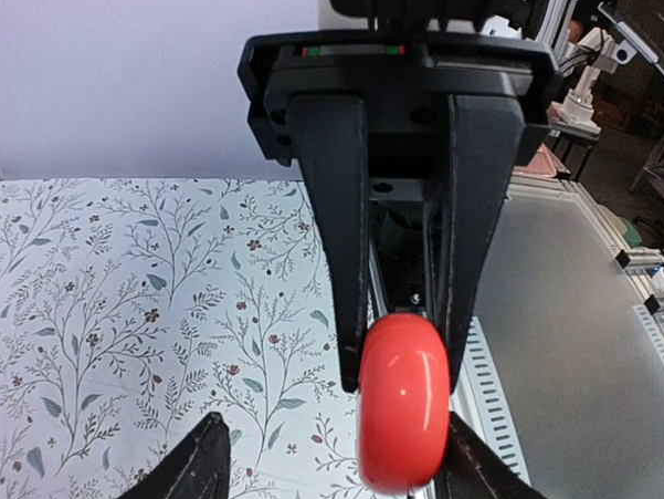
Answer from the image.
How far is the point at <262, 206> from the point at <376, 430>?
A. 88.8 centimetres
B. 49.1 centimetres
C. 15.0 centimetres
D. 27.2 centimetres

B

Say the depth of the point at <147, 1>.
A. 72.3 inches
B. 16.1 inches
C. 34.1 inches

B

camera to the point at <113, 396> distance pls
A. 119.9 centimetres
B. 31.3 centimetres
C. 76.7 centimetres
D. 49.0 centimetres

B

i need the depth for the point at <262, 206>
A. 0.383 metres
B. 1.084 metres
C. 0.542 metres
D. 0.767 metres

C

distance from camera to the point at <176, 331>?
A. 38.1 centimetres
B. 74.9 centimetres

A

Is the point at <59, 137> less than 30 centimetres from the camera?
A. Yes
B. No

B

